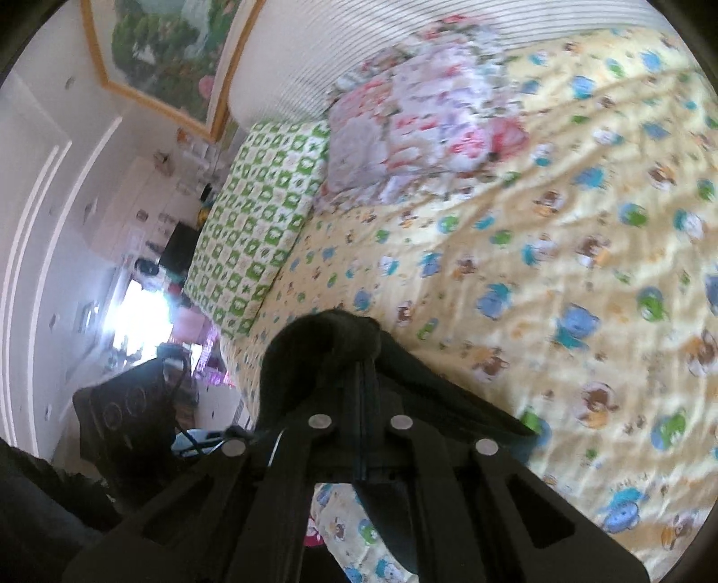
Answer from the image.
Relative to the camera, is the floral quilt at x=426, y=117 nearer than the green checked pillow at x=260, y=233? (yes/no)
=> yes
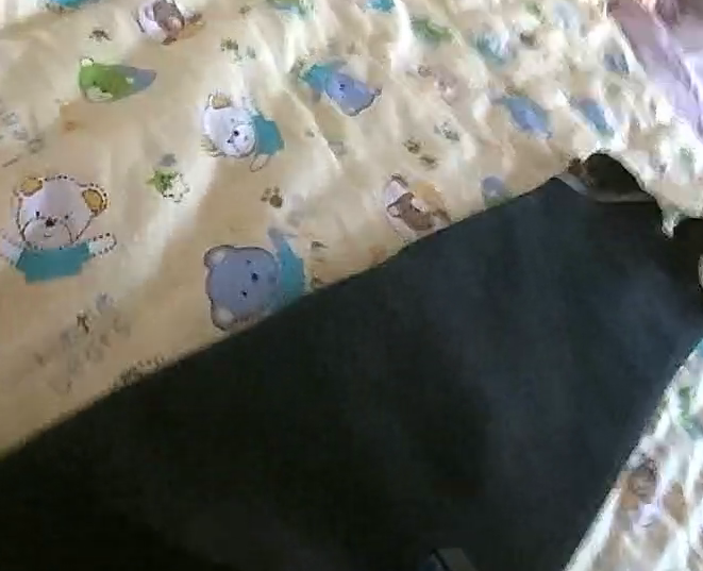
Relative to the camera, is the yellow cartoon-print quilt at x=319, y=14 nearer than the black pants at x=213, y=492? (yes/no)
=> no
